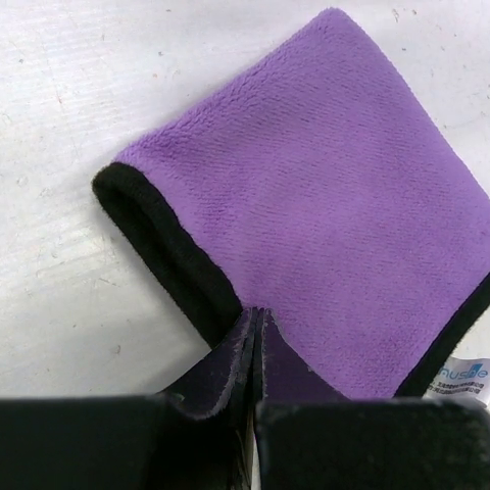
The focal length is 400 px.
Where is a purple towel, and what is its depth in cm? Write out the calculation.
Location: (306, 193)
Edges: (216, 92), (426, 384)
Size in the image = √((426 − 216)² + (384 − 92)²) = 360 px
Physical size ≈ 14.9 cm
Depth = focal length × physical size ÷ size in the image = 400 × 14.9 ÷ 360 = 16.6 cm
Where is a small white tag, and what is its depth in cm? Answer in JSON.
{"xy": [462, 380], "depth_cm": 15.8}
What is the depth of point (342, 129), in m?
0.177
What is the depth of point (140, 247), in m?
0.139
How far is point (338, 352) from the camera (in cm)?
16.2
